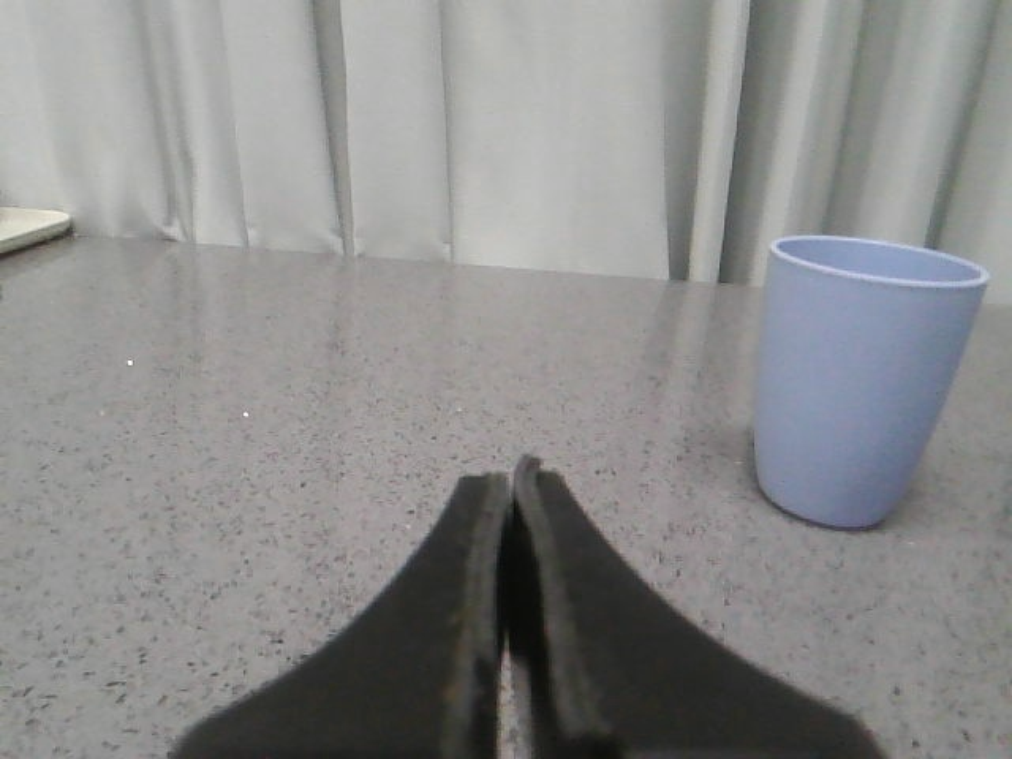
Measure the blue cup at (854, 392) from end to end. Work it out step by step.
Physical size ≈ 12.3 cm
Opposite edges: (830, 525), (883, 242)
Apparent size = √((883 - 830)² + (525 - 242)²) = 288 px
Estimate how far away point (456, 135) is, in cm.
67.4
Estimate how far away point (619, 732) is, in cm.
5.8
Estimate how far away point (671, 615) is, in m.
0.078
